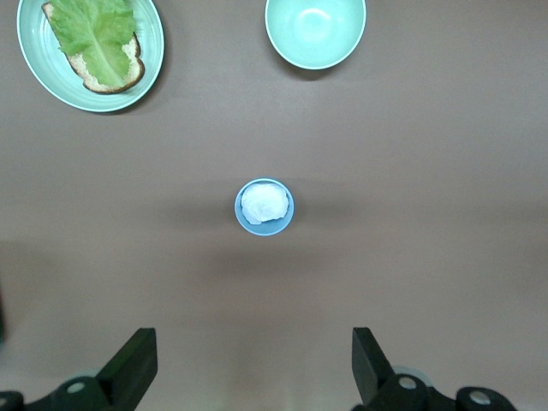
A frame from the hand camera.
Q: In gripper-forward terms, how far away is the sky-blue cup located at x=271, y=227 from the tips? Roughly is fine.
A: Something like 34 cm.
